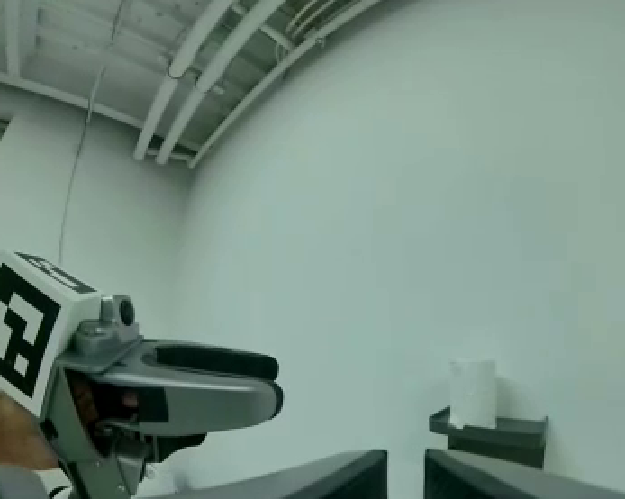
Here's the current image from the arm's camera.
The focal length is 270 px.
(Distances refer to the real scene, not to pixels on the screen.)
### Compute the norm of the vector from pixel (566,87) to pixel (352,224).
approx 56.1 centimetres

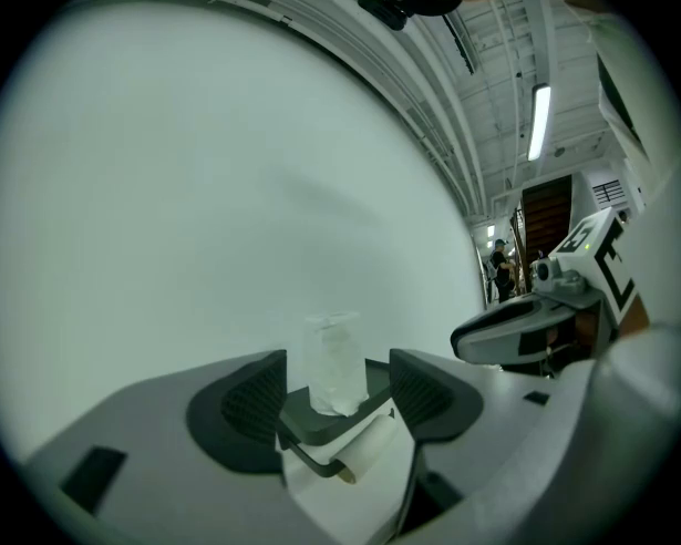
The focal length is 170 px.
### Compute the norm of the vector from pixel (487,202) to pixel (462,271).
approx 217.2 centimetres

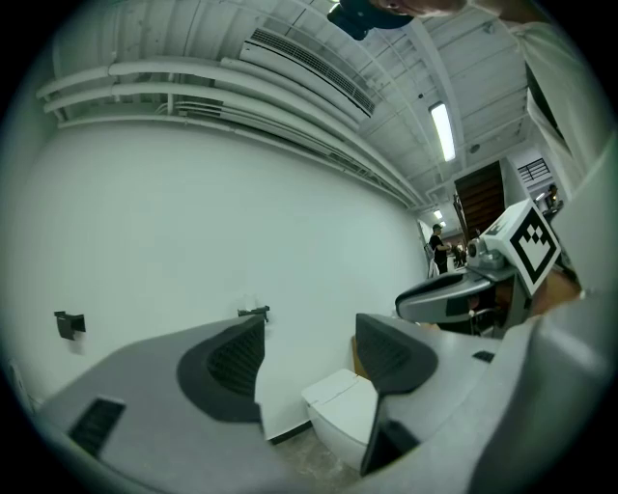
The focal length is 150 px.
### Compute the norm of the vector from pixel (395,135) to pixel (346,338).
approx 244.2 centimetres

